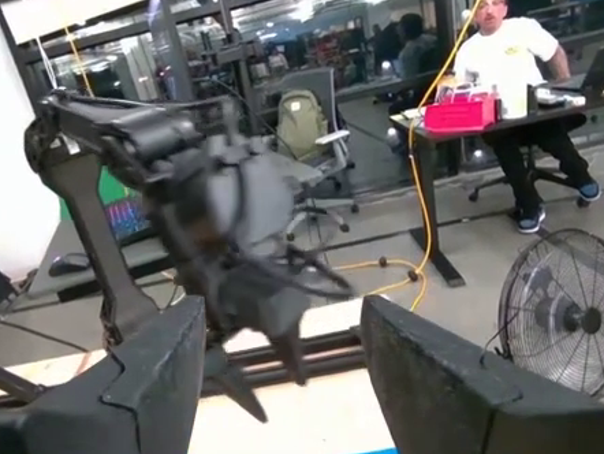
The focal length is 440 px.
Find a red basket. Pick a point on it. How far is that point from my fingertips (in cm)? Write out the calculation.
Where the fingertips would meet: pixel (290, 311), depth ≈ 10.9 cm
Red basket: pixel (465, 114), depth ≈ 210.3 cm
Forward = object depth - fingertip depth = 210.3 - 10.9 = 199.4 cm
Right of the fingertips ≈ 103.4 cm
Down from the fingertips ≈ -60.6 cm
Total distance = sqrt(forward^2 + right^2 + down^2) = sqrt(199.4^2 + 103.4^2 + (-60.6)^2) = 232.6 cm
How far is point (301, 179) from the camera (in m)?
1.17
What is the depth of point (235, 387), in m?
0.36
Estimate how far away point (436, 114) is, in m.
2.19
